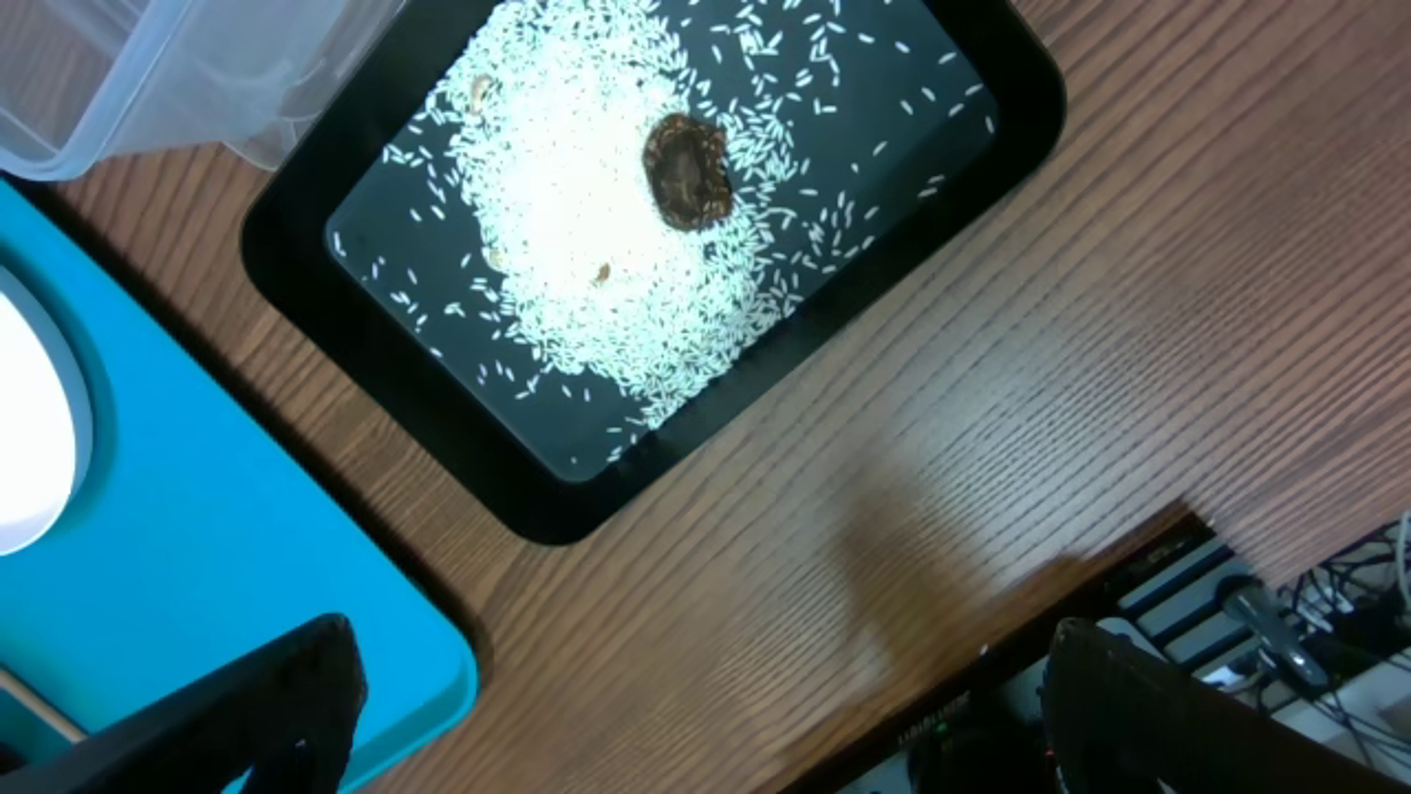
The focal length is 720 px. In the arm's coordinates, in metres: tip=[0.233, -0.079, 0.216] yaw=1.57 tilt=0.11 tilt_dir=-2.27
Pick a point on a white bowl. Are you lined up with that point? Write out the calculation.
White bowl: pixel (47, 415)
Spot straight below the gripper: (747, 292)
Error right in the image ≈ -0.347 m
Error up in the image ≈ -0.070 m
Image right, in the arm's axes = (cos(yaw), sin(yaw)) = (cos(1.57), sin(1.57)) = (0.001, 1.000)
Image up, in the arm's axes = (-sin(yaw), cos(yaw)) = (-1.000, 0.001)
Move = error right × image right + error up × image up = -0.347 × (0.001, 1.000) + (-0.070) × (-1.000, 0.001) = (0.070, -0.347) m
Goal = tip + move = (0.233, -0.079) + (0.070, -0.347) = (0.303, -0.426) m
Length of the move = √(0.070² + (-0.347)²) = 0.354 m
Lined up (within 0.02 m)? 0.354 ≥ 0.02, so no
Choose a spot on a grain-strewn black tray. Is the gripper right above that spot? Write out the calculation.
Grain-strewn black tray: pixel (532, 453)
Spot straight below the gripper: (747, 292)
Error right in the image ≈ -0.100 m
Error up in the image ≈ -0.081 m
Image right, in the arm's axes = (cos(yaw), sin(yaw)) = (cos(1.57), sin(1.57)) = (0.001, 1.000)
Image up, in the arm's axes = (-sin(yaw), cos(yaw)) = (-1.000, 0.001)
Move = error right × image right + error up × image up = -0.100 × (0.001, 1.000) + (-0.081) × (-1.000, 0.001) = (0.081, -0.100) m
Goal = tip + move = (0.233, -0.079) + (0.081, -0.100) = (0.314, -0.179) m
Length of the move = √(0.081² + (-0.100)²) = 0.129 m
Lined up (within 0.02 m)? 0.129 ≥ 0.02, so no
